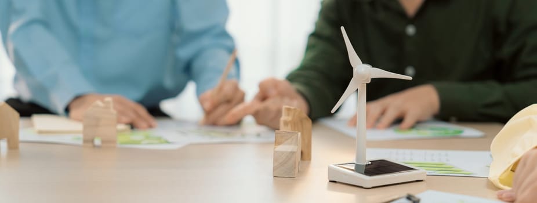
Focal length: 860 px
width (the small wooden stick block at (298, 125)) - 43 mm
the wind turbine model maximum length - 202 mm
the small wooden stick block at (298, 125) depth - 1204 mm
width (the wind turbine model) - 117 mm
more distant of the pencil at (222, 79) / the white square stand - The pencil
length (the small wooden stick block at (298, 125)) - 83 mm
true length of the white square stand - 119 mm
